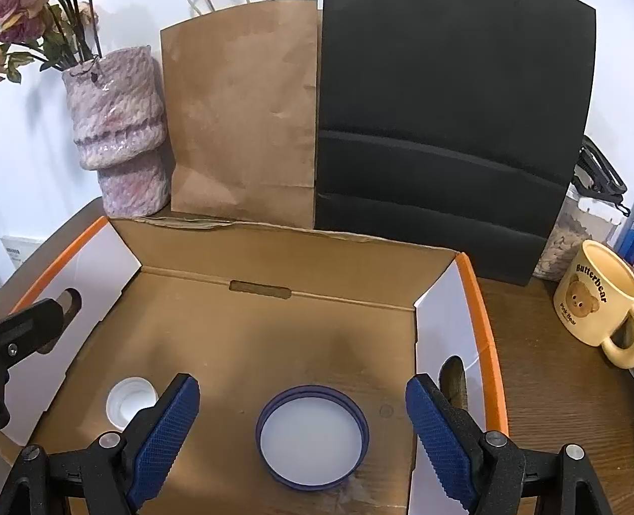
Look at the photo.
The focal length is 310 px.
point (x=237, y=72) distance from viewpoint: 282 mm
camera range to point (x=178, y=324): 239 mm
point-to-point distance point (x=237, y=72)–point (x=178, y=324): 263 mm
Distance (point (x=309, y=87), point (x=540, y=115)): 224 mm
